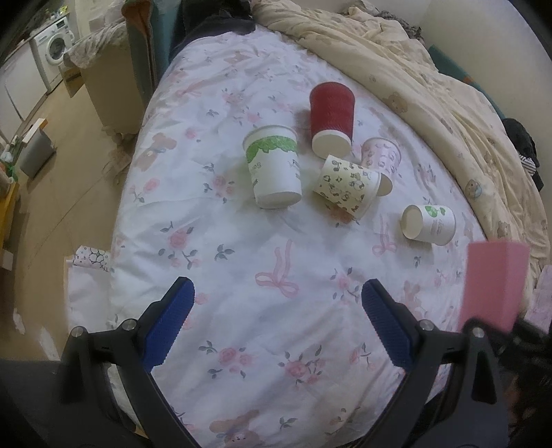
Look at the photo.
**Question:** Would the cream quilt @ column 431, row 86 be more than 0.2m from the camera in this shot?
A) No
B) Yes
**Answer:** B

**Question:** Distance, the bed @ column 241, row 310 to the cream quilt @ column 431, row 86?
A) 2.369m
B) 1.516m
C) 0.620m
D) 0.970m
**Answer:** D

**Question:** From this vantage point, how far off is the bed @ column 241, row 310?
A) 0.112m
B) 0.203m
**Answer:** B

